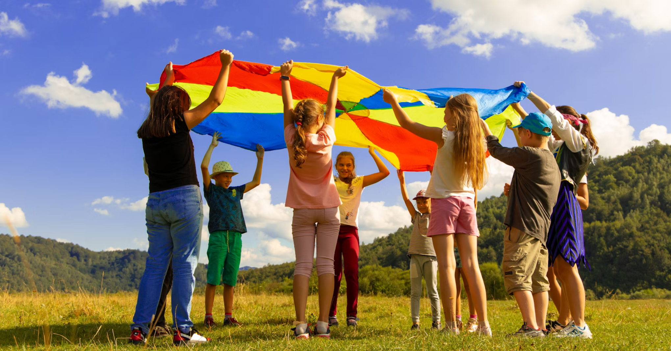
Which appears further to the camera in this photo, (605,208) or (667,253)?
(605,208)

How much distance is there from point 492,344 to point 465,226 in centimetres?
86

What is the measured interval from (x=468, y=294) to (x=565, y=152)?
5.85 feet

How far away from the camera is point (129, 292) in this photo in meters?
9.19

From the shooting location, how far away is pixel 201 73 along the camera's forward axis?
4.54m

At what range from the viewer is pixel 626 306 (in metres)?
8.12

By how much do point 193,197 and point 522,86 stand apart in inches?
135

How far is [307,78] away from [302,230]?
202 cm

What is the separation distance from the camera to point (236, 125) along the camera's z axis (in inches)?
204

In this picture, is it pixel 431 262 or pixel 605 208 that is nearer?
pixel 431 262

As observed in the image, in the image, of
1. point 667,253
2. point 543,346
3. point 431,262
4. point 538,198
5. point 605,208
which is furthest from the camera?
point 605,208

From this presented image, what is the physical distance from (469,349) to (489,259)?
3826cm

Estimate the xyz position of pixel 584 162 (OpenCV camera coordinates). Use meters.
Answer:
(2.13, -0.11, 3.63)

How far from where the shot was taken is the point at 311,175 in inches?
130

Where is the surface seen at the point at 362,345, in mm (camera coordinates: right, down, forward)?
(171, 1070, 2684)

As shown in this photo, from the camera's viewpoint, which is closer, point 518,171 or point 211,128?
point 518,171

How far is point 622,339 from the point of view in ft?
10.9

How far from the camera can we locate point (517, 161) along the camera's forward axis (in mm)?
3221

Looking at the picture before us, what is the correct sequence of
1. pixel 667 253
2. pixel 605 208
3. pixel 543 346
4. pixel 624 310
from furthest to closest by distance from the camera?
pixel 605 208
pixel 667 253
pixel 624 310
pixel 543 346

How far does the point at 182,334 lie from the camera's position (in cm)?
298

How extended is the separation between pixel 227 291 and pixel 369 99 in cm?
261

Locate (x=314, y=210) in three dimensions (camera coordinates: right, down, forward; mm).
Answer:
(-157, 269, 3246)

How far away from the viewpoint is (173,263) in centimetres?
310
